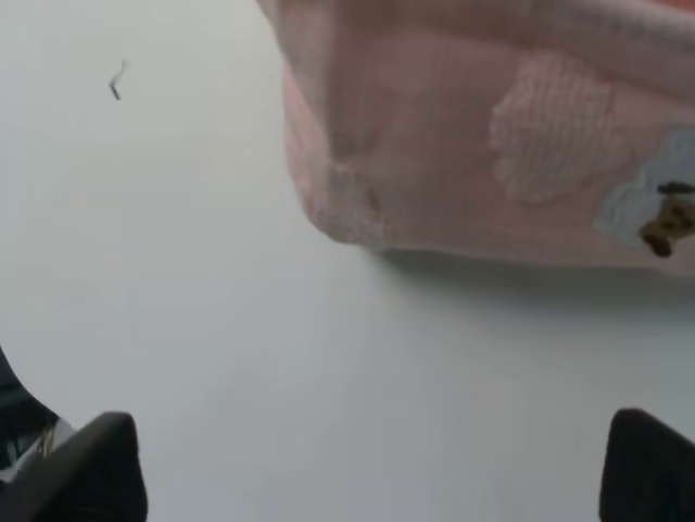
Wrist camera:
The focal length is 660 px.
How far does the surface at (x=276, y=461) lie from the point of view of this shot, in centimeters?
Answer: Approximately 22.5 cm.
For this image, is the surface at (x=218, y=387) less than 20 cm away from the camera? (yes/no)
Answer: No.
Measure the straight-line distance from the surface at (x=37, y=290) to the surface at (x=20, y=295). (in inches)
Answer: Approximately 0.5 in.
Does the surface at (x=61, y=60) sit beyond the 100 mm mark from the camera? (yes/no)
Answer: Yes.
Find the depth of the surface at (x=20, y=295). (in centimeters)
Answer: Approximately 29.4 cm.
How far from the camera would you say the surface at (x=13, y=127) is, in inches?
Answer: Approximately 11.1 in.
